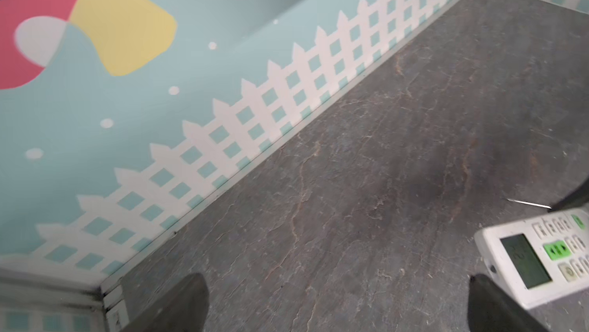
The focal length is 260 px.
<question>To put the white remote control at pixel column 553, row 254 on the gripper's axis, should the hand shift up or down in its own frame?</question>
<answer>Down</answer>
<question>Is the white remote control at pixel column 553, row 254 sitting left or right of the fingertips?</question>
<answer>Right</answer>
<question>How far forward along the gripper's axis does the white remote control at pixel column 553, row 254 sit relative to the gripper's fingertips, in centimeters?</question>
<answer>Around 8.4 centimeters</answer>
